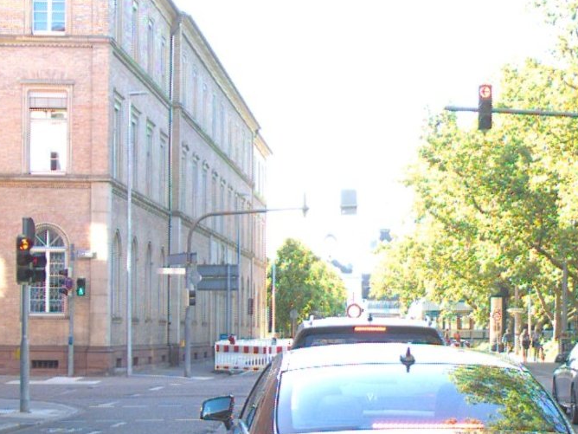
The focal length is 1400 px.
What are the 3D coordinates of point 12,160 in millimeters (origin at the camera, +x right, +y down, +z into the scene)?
(-8652, -1639, 45345)

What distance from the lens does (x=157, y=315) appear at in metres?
54.1

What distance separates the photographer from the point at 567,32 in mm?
50099

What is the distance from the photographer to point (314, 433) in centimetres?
561

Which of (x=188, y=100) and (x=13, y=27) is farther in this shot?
(x=188, y=100)

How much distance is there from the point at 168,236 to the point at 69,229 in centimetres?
1176

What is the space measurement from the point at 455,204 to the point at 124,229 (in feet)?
91.8

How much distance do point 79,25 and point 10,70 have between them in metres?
2.51

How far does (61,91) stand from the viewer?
45453mm

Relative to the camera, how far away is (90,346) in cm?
4471

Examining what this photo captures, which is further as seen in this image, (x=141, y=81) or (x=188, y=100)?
(x=188, y=100)

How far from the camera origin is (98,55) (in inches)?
1784

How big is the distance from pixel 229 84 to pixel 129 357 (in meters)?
26.8

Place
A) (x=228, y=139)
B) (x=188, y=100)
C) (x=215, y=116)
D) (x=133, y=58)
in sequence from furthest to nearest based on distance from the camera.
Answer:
(x=228, y=139), (x=215, y=116), (x=188, y=100), (x=133, y=58)

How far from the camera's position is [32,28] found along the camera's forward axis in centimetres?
4568

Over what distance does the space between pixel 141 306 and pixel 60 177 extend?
7076mm

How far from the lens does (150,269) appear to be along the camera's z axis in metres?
53.4

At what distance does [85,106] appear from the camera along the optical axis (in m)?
45.3

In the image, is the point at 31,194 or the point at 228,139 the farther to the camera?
the point at 228,139

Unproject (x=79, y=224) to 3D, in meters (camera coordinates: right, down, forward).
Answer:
(-6.58, 0.26, 45.03)

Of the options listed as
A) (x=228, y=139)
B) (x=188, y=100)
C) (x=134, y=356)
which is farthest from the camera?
(x=228, y=139)

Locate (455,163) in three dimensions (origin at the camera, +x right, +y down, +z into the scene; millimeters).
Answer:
(8518, -2609, 71444)

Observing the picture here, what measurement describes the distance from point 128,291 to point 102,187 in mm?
4753
